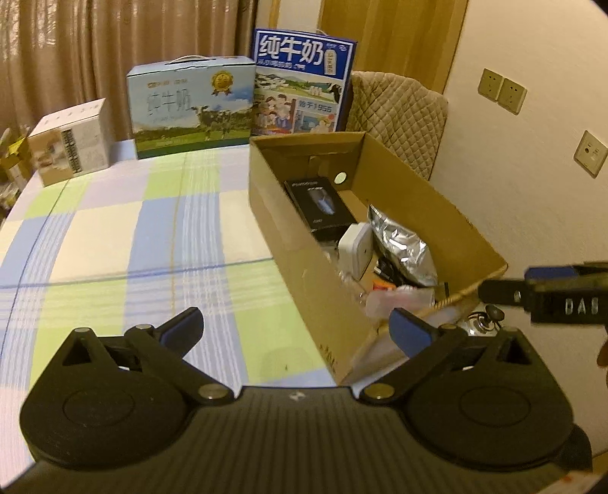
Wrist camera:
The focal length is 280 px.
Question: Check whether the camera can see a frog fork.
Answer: no

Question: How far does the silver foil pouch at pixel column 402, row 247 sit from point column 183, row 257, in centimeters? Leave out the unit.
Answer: 31.1

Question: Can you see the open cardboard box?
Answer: yes

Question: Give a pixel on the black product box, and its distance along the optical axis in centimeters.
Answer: column 323, row 206, 43.1cm

